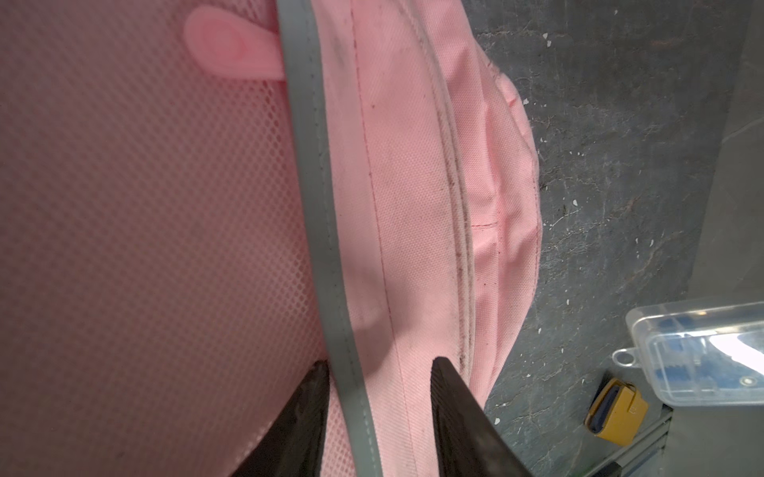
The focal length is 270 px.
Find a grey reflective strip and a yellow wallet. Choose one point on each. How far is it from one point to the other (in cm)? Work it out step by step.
Grey reflective strip: at (301, 47), depth ≈ 7.0 cm
Yellow wallet: at (619, 406), depth ≈ 35.5 cm
Difference across the image ≈ 43.1 cm
Depth difference = 35.5 - 7.0 = 28.5 cm
Distance = √(difference across the image² + depth difference²) = √(43.1² + 28.5²) = 51.7 cm
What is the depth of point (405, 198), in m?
0.097
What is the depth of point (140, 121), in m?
0.059
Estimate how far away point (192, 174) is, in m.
0.065
